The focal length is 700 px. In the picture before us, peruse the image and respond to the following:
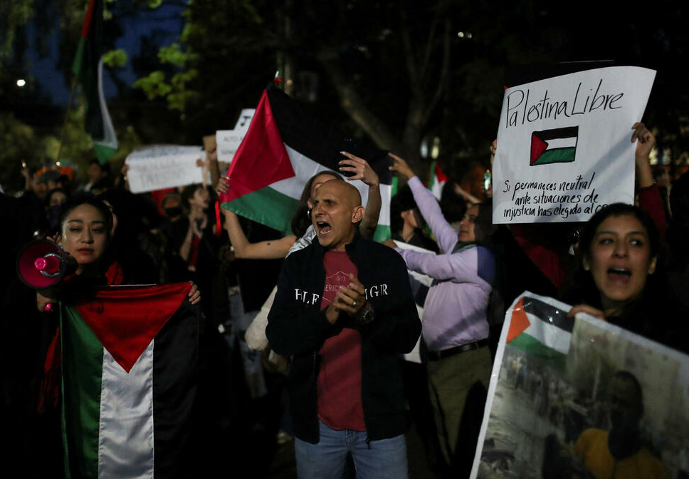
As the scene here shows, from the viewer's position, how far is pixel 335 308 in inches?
114

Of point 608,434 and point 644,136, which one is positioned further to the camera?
point 644,136

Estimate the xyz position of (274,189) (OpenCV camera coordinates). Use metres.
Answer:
(-0.47, -0.34, 4.74)

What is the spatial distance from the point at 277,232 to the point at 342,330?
1906mm

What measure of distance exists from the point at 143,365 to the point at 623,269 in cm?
257

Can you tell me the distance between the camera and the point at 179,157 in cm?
945

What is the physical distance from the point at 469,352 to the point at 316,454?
1.70 meters

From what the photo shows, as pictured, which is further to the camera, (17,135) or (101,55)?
(17,135)

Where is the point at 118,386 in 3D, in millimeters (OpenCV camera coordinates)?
(-1223, 795, 3792)

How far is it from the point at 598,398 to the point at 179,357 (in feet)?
8.12

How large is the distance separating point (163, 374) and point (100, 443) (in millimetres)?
478

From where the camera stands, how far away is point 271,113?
470cm

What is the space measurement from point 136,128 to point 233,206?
3902 cm

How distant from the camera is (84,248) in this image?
12.2 ft

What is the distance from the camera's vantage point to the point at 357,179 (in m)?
4.14

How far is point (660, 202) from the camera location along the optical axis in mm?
3154

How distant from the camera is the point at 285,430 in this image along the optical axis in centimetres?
599

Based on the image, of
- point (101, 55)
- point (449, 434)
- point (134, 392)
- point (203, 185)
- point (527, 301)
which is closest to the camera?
point (527, 301)

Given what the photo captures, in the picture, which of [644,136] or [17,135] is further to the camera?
[17,135]

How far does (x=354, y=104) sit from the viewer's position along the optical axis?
15.7m

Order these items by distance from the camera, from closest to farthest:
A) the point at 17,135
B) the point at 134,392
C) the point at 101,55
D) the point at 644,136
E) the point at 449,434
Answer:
the point at 644,136 < the point at 134,392 < the point at 449,434 < the point at 101,55 < the point at 17,135

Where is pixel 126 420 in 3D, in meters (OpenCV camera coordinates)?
(-1.18, 0.97, 3.78)

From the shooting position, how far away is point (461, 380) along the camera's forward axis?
455cm
